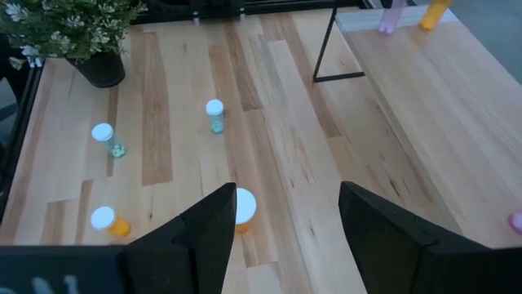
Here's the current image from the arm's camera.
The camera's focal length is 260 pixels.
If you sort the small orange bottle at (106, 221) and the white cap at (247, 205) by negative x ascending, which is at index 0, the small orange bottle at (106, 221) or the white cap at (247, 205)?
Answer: the white cap
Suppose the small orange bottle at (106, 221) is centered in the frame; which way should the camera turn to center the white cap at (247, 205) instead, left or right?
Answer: right
